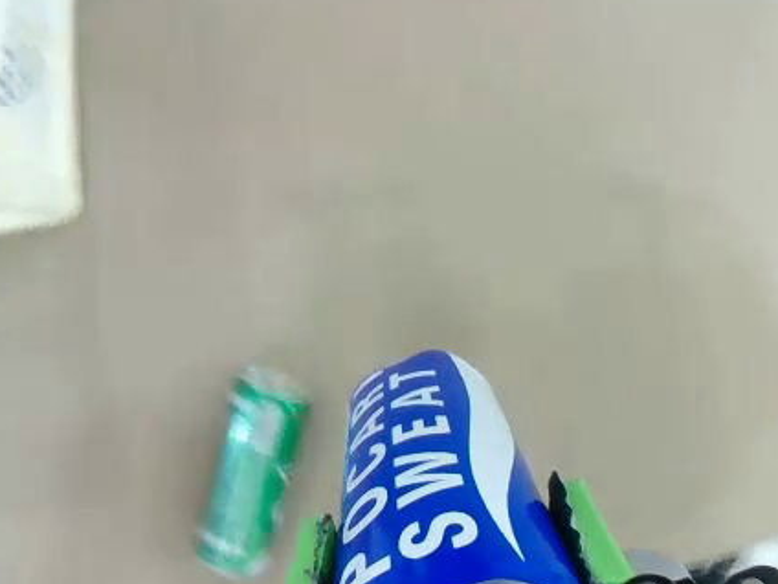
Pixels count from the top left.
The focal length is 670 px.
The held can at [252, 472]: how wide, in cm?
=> Approximately 4.9 centimetres.
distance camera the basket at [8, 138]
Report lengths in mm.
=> 293 millimetres, roughly.
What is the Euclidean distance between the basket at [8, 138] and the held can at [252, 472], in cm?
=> It comes to 25.2 centimetres.
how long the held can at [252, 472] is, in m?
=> I'd guess 0.142 metres.
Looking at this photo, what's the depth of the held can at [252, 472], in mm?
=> It's roughly 420 millimetres from the lens.
